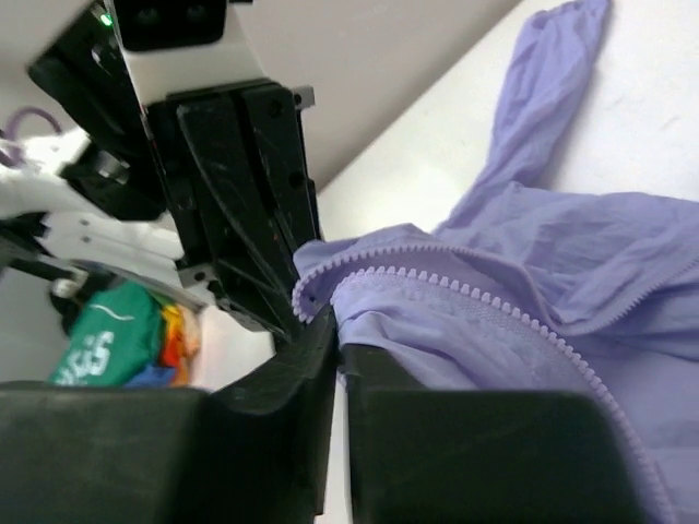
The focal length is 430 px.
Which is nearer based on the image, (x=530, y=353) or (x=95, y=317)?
(x=530, y=353)

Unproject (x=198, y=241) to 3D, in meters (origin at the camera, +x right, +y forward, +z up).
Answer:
(-0.085, 0.226, 0.009)

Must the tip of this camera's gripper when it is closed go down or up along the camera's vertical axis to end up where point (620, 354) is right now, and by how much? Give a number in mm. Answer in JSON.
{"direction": "down", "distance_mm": 51}

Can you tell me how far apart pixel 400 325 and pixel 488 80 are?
579 millimetres

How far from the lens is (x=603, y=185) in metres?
0.395

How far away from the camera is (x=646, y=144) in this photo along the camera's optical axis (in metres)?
0.387

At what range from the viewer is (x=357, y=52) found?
66.4cm

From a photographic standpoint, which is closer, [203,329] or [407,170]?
[407,170]

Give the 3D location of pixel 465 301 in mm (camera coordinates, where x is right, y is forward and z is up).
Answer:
(32, 130, -13)

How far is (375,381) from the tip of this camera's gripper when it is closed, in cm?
6.9

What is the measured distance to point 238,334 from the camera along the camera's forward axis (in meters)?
0.699

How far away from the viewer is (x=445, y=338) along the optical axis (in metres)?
0.118

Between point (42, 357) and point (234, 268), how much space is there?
2944 millimetres

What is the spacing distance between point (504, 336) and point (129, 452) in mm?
119

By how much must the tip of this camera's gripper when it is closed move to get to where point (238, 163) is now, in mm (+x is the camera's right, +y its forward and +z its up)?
(-47, 37, 61)

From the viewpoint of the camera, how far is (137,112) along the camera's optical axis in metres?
0.238

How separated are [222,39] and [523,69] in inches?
17.26

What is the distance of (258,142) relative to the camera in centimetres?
18.6

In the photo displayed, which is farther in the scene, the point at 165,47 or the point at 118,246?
the point at 118,246

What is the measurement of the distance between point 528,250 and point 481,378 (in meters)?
0.268

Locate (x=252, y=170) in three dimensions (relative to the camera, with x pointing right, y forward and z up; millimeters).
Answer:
(-47, 191, 39)

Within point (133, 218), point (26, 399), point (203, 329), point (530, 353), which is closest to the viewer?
point (26, 399)

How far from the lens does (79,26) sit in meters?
0.210

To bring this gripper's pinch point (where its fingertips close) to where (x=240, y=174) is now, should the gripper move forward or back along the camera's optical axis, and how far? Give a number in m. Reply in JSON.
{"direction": "forward", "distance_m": 0.037}

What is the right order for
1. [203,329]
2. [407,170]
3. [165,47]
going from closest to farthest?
1. [165,47]
2. [407,170]
3. [203,329]

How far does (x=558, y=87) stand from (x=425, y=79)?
0.987ft

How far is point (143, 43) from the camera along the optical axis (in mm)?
172
